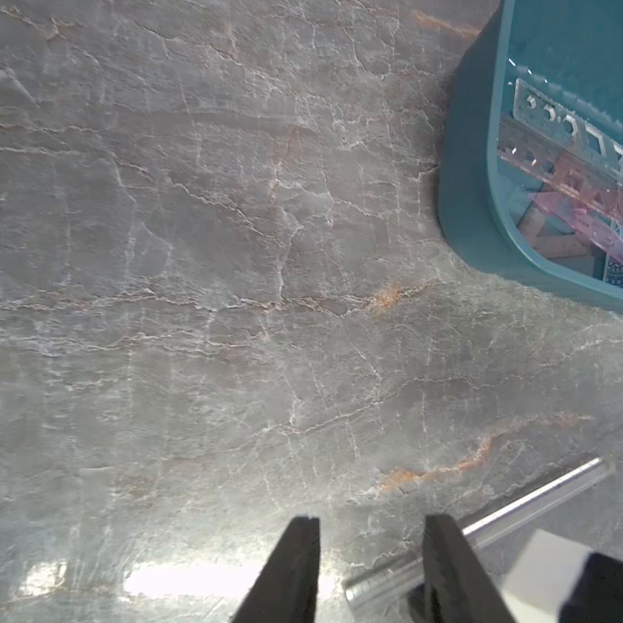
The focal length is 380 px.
* **end effector to the teal storage box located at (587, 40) axial:** 22.6 cm
* **sideways move to the teal storage box:** right 14.1 cm
